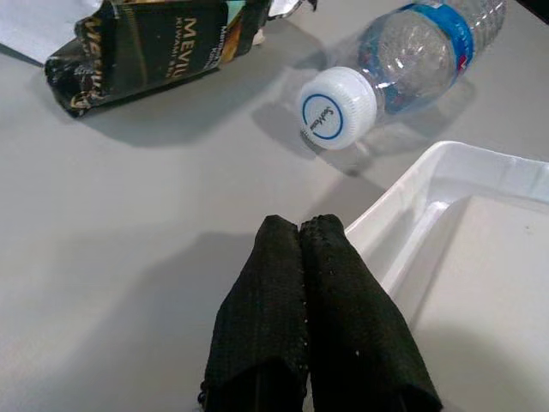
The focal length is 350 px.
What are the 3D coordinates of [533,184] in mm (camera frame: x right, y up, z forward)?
(114, 9, 152)

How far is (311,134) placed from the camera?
0.538 feet

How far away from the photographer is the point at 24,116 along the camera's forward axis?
4.72 inches

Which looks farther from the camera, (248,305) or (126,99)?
(126,99)

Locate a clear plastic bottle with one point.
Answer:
(404, 63)

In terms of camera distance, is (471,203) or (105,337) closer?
(105,337)

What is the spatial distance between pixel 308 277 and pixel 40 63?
130 millimetres

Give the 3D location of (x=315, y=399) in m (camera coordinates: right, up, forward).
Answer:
(0.008, -0.035, 0.063)

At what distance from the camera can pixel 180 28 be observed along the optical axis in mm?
126

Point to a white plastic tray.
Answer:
[481, 258]

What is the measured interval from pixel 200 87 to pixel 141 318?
0.363ft

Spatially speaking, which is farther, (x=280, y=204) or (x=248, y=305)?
(x=280, y=204)

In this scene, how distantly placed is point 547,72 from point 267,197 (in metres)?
0.300

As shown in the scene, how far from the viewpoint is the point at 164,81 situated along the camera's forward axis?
14.3cm

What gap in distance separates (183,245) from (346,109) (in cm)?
8.6

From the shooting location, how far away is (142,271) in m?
0.105

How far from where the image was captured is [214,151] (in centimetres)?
14.8

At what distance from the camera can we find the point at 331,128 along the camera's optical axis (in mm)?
155

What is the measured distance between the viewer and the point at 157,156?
13.3 centimetres
